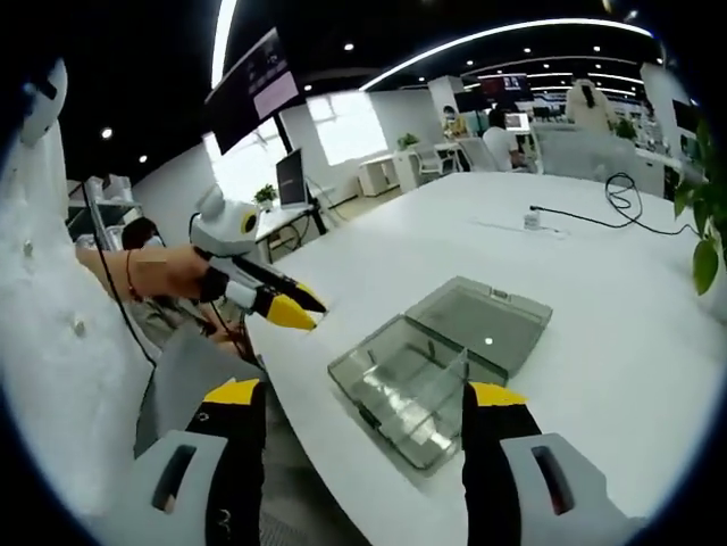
(1) What distance separates the box at pixel x=398, y=381 from the surface at x=560, y=374? No need to be exact.
Solution: Roughly 20 centimetres in a straight line.
(2) What distance separates the surface at x=295, y=358 from the surface at x=220, y=367? No need to be exact.
Solution: Roughly 13 centimetres in a straight line.
(3) What distance separates the surface at x=516, y=319 from the surface at x=306, y=212? No need to be exact.
Solution: Roughly 82 centimetres in a straight line.
(4) What distance separates the surface at x=294, y=430 from the surface at x=267, y=164? No need to be exact.
Solution: Roughly 510 centimetres in a straight line.
(5) please estimate depth for the surface at x=295, y=358
No need to be exact.
Solution: Estimated at 37 centimetres.
(6) am i right that the surface at x=267, y=164 is further from camera than the box at pixel x=398, y=381
Solution: Yes
(7) Depth estimate for the surface at x=294, y=430, please. No need to be exact.
Solution: Roughly 25 centimetres from the viewpoint.
